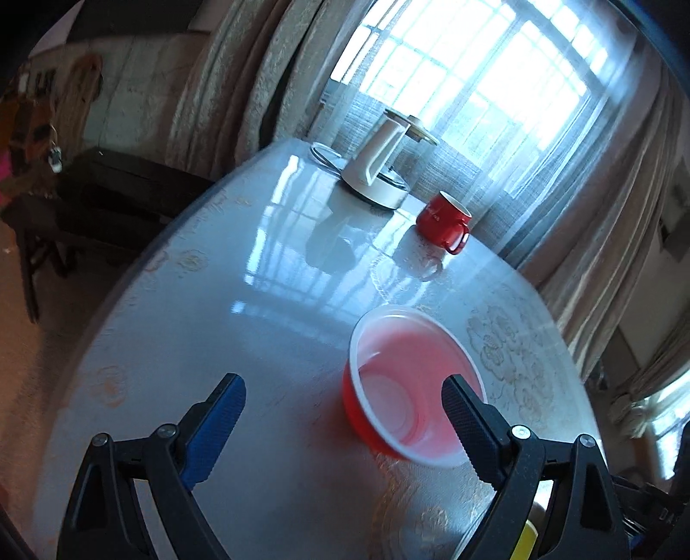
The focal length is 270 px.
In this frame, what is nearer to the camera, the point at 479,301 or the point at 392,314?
the point at 392,314

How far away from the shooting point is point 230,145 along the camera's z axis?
75.5 centimetres

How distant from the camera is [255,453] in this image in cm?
13.2

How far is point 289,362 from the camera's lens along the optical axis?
0.185 metres

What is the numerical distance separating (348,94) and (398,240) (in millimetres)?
601

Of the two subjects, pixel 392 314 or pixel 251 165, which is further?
pixel 251 165

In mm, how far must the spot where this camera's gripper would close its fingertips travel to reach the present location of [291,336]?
81

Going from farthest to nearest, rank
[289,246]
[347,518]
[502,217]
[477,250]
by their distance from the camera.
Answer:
[502,217], [477,250], [289,246], [347,518]

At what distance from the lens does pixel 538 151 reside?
785mm

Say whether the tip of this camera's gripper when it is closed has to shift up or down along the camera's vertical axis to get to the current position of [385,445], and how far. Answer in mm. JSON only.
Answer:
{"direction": "down", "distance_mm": 42}

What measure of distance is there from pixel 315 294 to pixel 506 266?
747 millimetres

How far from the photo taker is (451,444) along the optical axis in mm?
146

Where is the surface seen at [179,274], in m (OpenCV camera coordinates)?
(-0.131, -0.021, 0.184)

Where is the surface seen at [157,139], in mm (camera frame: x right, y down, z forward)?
(-789, -689, 763)

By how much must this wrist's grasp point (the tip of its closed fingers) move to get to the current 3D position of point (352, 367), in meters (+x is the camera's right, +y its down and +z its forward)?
(0.006, 0.001, 0.008)

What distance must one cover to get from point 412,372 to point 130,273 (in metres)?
0.244

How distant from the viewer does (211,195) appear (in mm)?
268

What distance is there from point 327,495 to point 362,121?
946 millimetres

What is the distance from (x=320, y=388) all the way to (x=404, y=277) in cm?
20.9

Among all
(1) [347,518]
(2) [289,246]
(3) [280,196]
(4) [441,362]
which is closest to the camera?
(1) [347,518]

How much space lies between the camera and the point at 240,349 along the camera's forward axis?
172 mm

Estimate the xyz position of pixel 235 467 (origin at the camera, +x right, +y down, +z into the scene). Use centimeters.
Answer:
(-6.1, 9.5, 12.0)

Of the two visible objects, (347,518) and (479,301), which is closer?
(347,518)

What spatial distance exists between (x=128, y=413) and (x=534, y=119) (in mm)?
1435

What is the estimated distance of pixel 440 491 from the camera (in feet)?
0.528

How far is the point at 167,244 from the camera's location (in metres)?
0.194

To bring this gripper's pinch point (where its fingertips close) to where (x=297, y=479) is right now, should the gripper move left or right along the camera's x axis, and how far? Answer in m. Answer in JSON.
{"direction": "left", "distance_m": 0.027}
